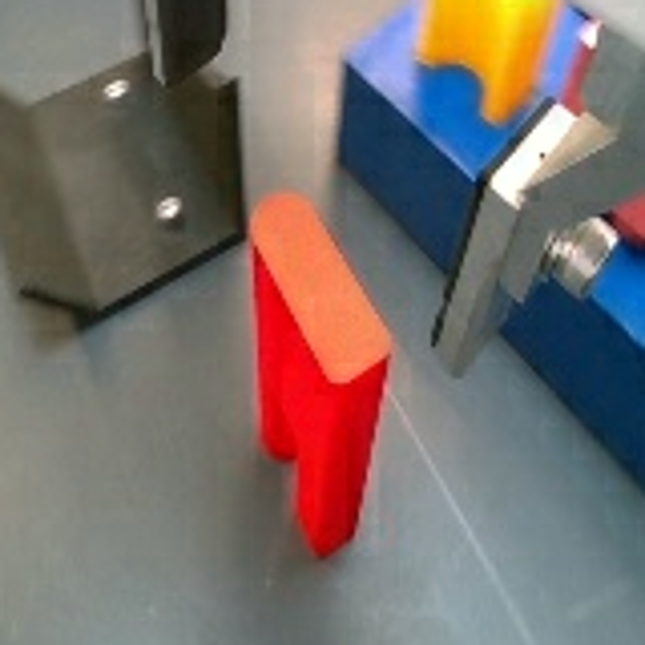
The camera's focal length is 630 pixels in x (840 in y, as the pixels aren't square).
**Question:** Is it point [610, 159] or point [461, 384] that's closer to the camera?
**Answer:** Point [610, 159].

**Question:** Tell me the distance from the viewpoint to point [618, 401]. Report lengths in metres.
**Answer:** Around 0.257 m.

**Question:** Is the gap between the camera and point [179, 453] smaller than 0.15 m?
**Answer:** No.

**Question:** In the actual world, point [618, 401] is how far from point [610, 159], in metres?
**Answer:** Around 0.181 m.

